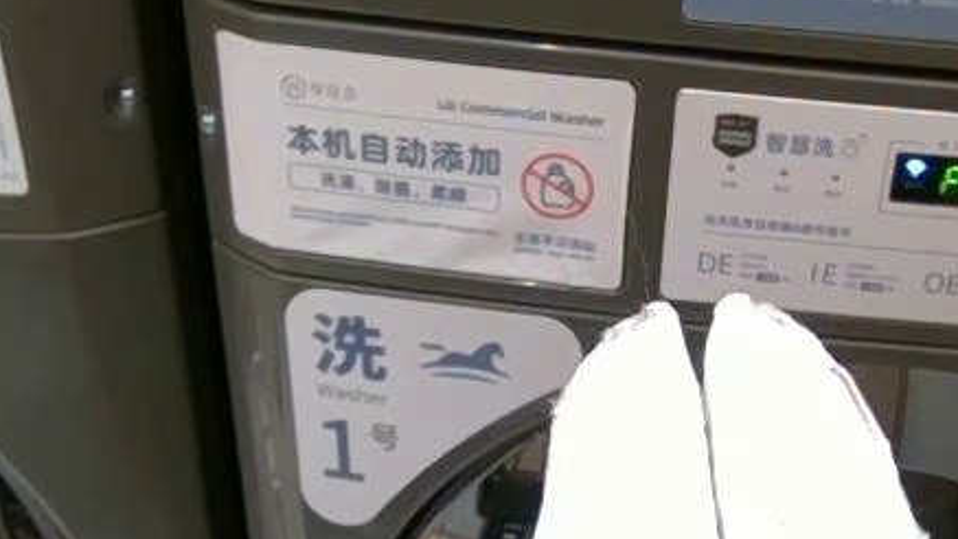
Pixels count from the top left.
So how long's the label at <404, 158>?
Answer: close to 18.9 cm
